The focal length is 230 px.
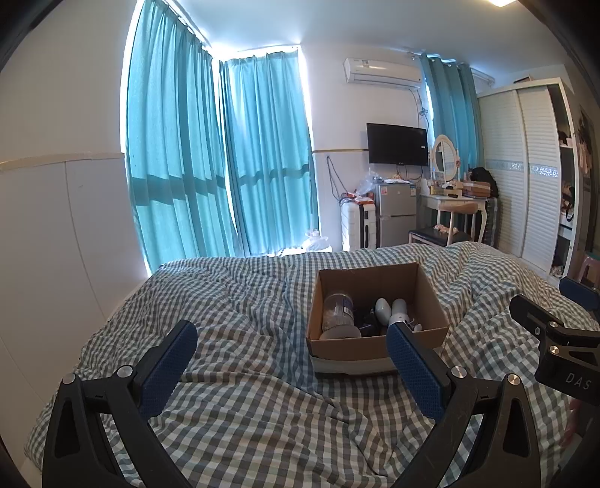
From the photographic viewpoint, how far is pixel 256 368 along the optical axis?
1.072 ft

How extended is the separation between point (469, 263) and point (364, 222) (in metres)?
1.430

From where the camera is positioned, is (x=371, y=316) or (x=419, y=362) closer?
(x=419, y=362)

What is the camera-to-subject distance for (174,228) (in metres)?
1.229

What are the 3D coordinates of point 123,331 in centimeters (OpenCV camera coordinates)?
(-44.4, 19.7, 46.9)

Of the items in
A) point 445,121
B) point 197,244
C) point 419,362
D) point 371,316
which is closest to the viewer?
point 419,362

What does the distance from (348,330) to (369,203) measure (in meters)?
1.755

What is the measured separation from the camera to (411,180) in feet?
7.203

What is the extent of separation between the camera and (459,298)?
40.9cm

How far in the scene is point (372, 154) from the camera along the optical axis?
2080 mm

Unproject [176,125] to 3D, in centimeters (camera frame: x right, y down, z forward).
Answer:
(-75.3, -86.1, 119.5)

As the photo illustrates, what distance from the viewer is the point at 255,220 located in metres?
2.496

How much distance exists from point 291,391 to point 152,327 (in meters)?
0.373

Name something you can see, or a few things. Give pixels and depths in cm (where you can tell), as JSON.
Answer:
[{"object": "label", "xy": [348, 306], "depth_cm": 42.9}, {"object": "open cardboard box", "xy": [408, 280], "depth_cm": 43.9}, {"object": "small fridge", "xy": [395, 214], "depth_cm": 196.9}, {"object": "grey-and-white checked duvet", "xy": [240, 300], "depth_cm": 56.4}, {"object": "white wardrobe", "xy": [525, 169]}, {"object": "chair", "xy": [455, 210], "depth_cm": 128.8}]

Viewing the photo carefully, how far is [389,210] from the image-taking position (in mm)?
1957

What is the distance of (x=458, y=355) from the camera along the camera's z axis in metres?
0.287

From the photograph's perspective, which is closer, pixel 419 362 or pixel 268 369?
pixel 419 362

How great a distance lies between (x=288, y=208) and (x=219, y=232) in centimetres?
87.6
